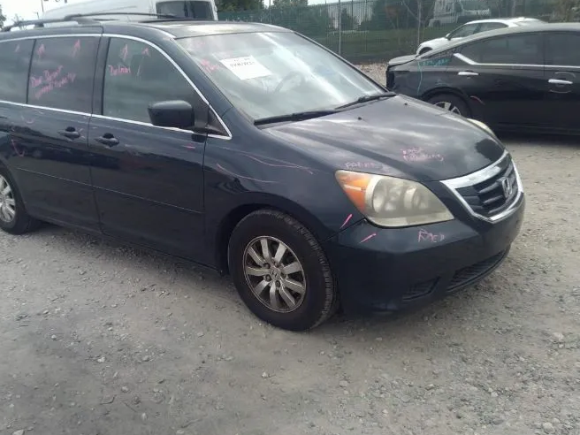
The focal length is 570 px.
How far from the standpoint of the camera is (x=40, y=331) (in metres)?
3.52

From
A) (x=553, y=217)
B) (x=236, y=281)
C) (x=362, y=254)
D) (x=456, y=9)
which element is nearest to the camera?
(x=362, y=254)

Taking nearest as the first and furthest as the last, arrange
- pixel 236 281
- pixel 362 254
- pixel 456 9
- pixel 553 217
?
pixel 362 254 < pixel 236 281 < pixel 553 217 < pixel 456 9

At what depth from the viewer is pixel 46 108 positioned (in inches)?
171

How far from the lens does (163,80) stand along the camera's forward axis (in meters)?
3.67

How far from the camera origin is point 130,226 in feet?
13.1

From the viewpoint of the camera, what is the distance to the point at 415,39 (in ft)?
69.4

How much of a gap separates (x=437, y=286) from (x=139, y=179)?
200cm

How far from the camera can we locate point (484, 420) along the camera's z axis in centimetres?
265

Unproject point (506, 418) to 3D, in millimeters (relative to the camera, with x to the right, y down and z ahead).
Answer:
(972, 906, 2653)

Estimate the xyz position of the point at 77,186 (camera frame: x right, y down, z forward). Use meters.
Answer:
(-1.60, -0.24, 4.21)

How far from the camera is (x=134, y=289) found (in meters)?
4.03

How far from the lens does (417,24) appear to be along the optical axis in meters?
21.0

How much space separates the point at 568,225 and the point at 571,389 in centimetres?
227

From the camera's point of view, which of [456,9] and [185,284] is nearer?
[185,284]

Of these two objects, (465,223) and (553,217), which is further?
(553,217)

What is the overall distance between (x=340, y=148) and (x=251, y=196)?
0.56 metres

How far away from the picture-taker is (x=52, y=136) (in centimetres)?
426

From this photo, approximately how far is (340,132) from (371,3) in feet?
63.1

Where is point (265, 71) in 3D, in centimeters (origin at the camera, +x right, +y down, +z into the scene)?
(-16, -99, 383)

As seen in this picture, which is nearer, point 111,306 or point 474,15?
point 111,306

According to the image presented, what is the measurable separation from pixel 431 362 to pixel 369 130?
4.48ft

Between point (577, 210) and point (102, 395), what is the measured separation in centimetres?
419
